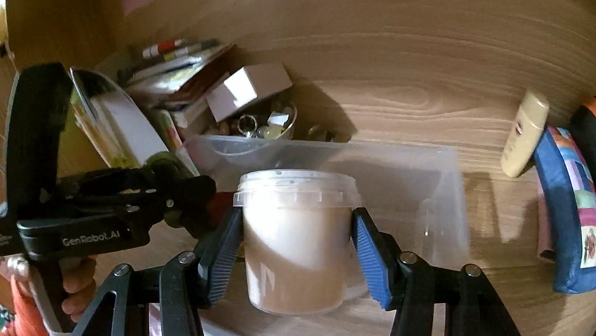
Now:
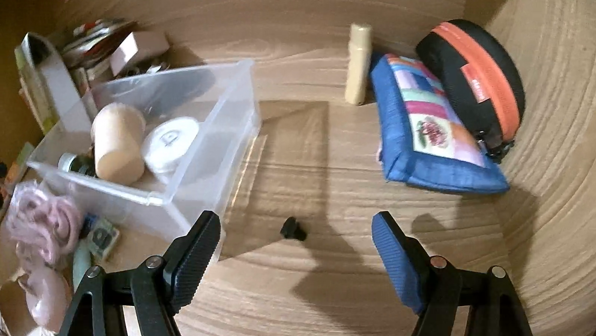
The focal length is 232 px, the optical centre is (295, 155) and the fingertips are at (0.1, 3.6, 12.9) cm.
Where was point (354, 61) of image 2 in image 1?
[526, 137]
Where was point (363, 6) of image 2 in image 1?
[527, 62]
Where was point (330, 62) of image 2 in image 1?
[491, 123]
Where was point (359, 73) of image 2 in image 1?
[528, 150]
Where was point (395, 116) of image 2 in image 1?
[571, 230]
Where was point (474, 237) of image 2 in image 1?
out of view
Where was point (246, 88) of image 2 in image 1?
[453, 187]
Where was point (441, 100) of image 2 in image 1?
[595, 201]
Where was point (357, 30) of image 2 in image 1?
[536, 105]
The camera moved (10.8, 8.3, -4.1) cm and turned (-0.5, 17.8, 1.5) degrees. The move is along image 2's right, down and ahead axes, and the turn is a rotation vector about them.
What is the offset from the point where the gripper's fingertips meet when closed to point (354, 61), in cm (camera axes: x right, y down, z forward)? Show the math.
Match in image 1: (526, 137)
Lens distortion: significant, but it mostly cancels in the depth
With the camera's turn undone = (526, 137) rotated by (0.5, -17.8, -1.5) degrees = (413, 135)
Shift in y = 135 − 61 = 74 px
Pixels from centre = 135 − 155 = -20 px
Depth = (focal length × move down − pixels from centre × move ahead) / shift = (232 × 8.3 − (-20) × (-4.1)) / 74 = (1925.6 − 82) / 74 = 1843.6 / 74 = 24.9 cm
Right of the camera ≈ 6.9 cm
Down from the camera ≈ -11.1 cm
From the fingertips = (right, down, depth) − fingertips = (6.9, -11.1, 24.9) − (0.1, 3.6, 12.9) = (6.8, -14.7, 12.0) cm
Between the fingers? no
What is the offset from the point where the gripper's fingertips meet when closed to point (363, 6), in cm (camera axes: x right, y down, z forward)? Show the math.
Match in image 1: (527, 62)
Lens distortion: significant, but it mostly cancels in the depth
With the camera's turn undone = (527, 62) rotated by (0.5, -17.8, -1.5) degrees = (413, 75)
Shift in y = 75 − 6 = 69 px
Pixels from centre = 75 − 155 = -80 px
Depth = (focal length × move down − pixels from centre × move ahead) / shift = (232 × 8.3 − (-80) × (-4.1)) / 69 = (1925.6 − 328) / 69 = 1597.6 / 69 = 23.2 cm
Right of the camera ≈ 8.3 cm
Down from the camera ≈ -18.2 cm
From the fingertips = (right, down, depth) − fingertips = (8.3, -18.2, 23.2) − (0.1, 3.6, 12.9) = (8.2, -21.8, 10.3) cm
Between the fingers? no
